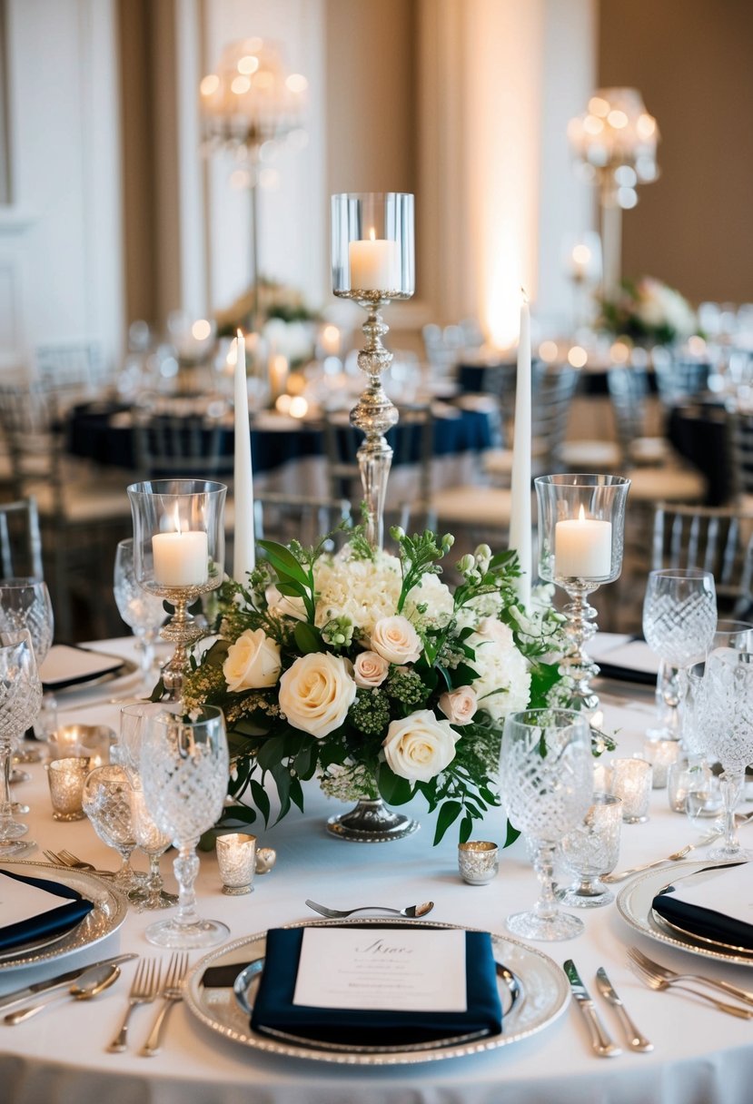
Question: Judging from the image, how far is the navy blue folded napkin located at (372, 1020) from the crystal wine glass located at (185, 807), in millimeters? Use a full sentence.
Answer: The distance separating the navy blue folded napkin located at (372, 1020) and the crystal wine glass located at (185, 807) is roughly 277 mm.

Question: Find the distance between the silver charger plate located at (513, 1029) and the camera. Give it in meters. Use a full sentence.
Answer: Seen from the camera, the silver charger plate located at (513, 1029) lies at a depth of 1.774 m.

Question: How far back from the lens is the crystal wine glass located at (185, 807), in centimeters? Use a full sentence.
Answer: Seen from the camera, the crystal wine glass located at (185, 807) lies at a depth of 189.8 cm.

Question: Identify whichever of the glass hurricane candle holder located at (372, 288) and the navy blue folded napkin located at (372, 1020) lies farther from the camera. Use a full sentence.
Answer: Out of the glass hurricane candle holder located at (372, 288) and the navy blue folded napkin located at (372, 1020), the one further from the camera is the glass hurricane candle holder.

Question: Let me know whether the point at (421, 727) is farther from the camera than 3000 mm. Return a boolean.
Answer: false

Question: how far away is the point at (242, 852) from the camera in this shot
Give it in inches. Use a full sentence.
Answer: The range from the camera to the point at (242, 852) is 81.0 in.

